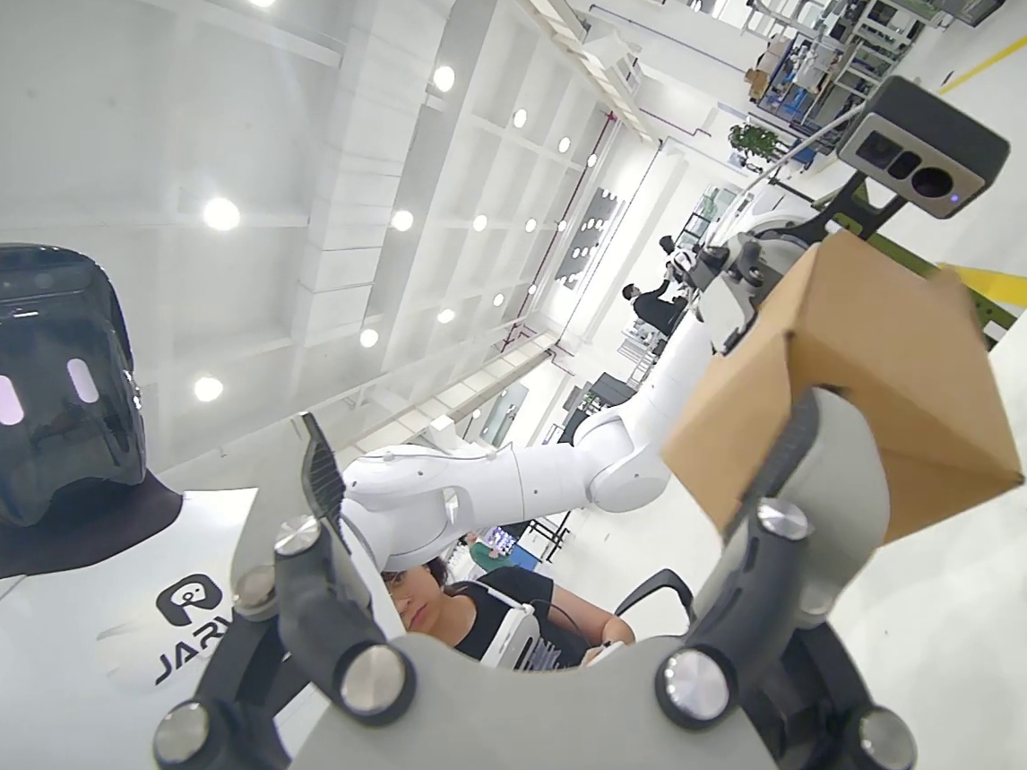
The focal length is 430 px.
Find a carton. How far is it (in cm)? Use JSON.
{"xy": [849, 320], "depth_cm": 14.0}
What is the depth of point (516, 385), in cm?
621.0
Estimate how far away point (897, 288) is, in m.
0.17
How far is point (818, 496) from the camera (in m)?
0.08
